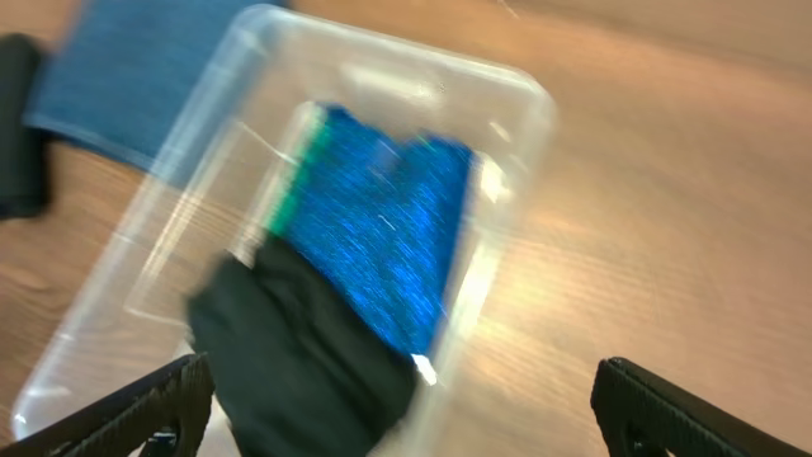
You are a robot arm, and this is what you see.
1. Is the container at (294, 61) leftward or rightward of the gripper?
left
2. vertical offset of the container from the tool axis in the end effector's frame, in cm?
5.1 up
